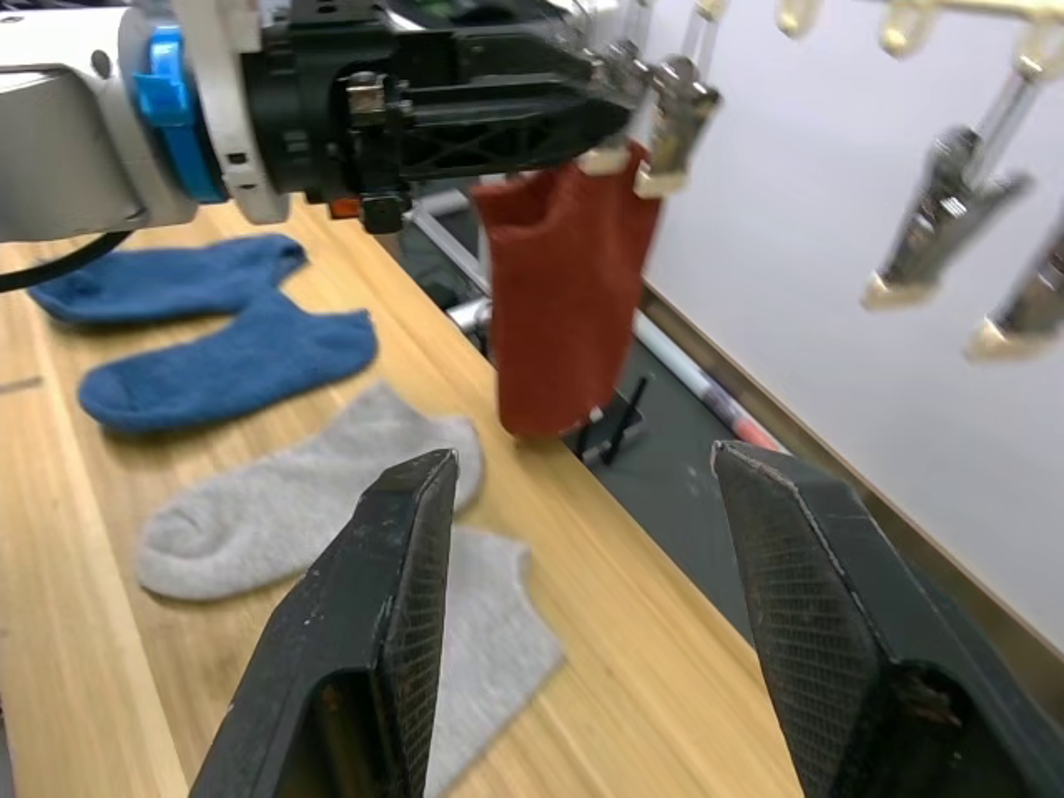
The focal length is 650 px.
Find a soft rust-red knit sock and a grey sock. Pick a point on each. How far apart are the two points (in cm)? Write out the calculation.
Soft rust-red knit sock: at (571, 233), depth ≈ 32.7 cm
Grey sock: at (250, 527), depth ≈ 34.1 cm
Difference in the image plane ≈ 22.5 cm
Depth difference = 34.1 - 32.7 = 1.4 cm
Total distance = √(difference in the image plane² + depth difference²) = √(22.5² + 1.4²) = 22.5 cm
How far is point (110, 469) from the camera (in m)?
0.362
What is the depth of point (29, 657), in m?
0.285
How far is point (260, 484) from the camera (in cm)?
36.1
